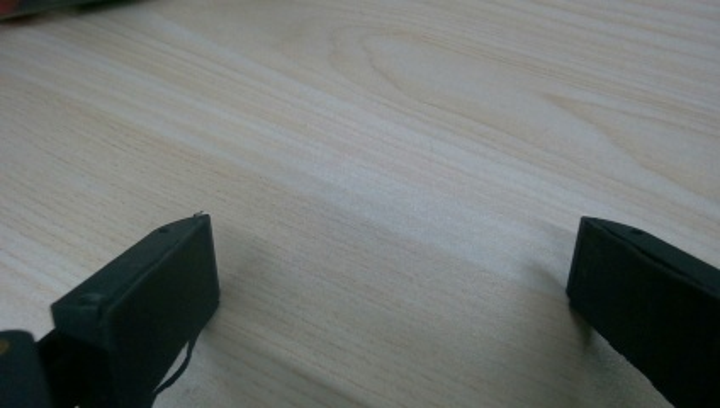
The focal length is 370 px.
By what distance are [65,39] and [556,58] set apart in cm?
18.9

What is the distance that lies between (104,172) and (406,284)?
0.325 ft

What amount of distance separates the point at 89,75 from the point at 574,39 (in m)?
0.184

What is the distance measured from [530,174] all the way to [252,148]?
88mm

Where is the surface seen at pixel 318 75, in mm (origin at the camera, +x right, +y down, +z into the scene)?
(-15, -46, 134)

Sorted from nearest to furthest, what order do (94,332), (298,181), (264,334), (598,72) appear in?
(94,332) < (264,334) < (298,181) < (598,72)

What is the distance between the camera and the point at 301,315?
9.5 cm

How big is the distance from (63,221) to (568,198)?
149 mm

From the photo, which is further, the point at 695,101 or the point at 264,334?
the point at 695,101

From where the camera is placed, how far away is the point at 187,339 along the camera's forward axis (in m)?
0.072

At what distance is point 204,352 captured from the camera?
0.296 feet

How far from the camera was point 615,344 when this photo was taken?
7.2cm

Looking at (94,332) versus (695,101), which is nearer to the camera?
(94,332)

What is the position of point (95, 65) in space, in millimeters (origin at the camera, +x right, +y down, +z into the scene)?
(-98, -51, 136)

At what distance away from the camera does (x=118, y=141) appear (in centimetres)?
12.0

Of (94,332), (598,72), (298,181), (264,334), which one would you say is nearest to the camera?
(94,332)

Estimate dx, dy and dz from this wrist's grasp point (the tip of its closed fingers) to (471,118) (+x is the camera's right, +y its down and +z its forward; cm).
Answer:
(2.9, -3.5, 1.2)

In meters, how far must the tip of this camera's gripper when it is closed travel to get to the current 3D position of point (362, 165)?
0.020

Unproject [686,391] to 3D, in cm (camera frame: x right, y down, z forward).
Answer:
(5.2, 3.0, 5.9)

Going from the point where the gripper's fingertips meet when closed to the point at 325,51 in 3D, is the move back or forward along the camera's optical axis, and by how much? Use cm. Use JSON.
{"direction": "forward", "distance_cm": 2.7}

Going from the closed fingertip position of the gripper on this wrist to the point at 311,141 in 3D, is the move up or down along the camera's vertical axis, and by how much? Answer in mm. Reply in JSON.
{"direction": "up", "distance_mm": 27}

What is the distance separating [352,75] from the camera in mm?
133

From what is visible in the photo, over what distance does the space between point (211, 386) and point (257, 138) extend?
0.239 ft

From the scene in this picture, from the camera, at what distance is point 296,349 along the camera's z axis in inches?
3.57

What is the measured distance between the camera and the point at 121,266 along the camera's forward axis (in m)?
0.062

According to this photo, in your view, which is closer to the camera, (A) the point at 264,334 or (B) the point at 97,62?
(A) the point at 264,334

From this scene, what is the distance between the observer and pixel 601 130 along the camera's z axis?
0.122 metres
